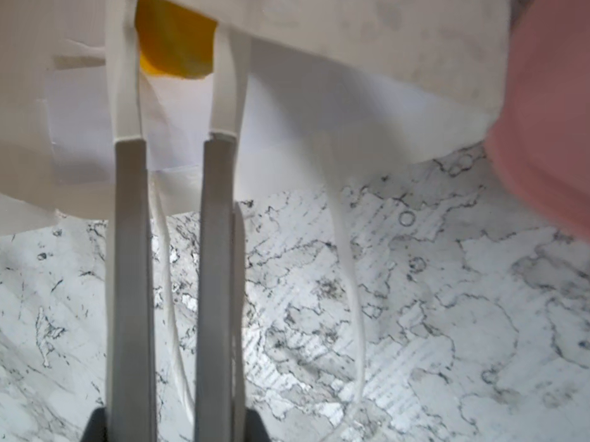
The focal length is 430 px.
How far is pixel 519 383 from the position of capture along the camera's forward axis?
17.3 centimetres

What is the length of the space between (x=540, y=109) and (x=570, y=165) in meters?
0.018

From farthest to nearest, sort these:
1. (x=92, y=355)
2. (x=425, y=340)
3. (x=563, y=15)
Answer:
(x=92, y=355), (x=425, y=340), (x=563, y=15)

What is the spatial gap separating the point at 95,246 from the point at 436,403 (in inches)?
5.99

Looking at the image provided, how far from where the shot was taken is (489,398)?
0.175 metres

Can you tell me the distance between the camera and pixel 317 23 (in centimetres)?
6.9

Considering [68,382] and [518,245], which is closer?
[518,245]

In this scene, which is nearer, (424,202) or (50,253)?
(424,202)

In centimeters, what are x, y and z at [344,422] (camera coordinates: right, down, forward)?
(1.6, 7.4, 18.3)

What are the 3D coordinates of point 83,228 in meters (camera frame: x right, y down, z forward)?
(-0.101, 0.004, 0.186)

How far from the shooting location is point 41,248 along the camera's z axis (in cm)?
19.3

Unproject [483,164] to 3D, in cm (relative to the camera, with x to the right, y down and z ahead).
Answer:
(5.8, -1.8, 16.1)

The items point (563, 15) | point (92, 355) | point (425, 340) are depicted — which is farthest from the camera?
point (92, 355)

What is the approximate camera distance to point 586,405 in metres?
0.172

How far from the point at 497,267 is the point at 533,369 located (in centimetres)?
3.4

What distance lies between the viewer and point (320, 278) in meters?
0.176

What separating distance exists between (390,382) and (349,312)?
2.8cm

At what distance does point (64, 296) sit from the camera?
0.196m

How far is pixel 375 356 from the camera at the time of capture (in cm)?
17.9

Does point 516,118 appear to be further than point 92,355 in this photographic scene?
No

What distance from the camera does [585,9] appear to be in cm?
14.5

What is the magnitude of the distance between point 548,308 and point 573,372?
0.068 ft

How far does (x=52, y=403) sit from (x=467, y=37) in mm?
238
